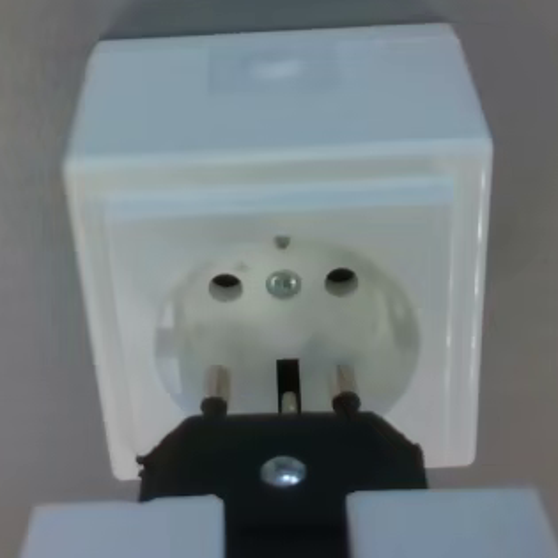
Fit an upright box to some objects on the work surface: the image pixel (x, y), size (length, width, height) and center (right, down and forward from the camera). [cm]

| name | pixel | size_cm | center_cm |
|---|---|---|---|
| white power socket | [248, 204] | [5.9, 5.7, 5.0] | [0.0, -0.8, 18.1] |

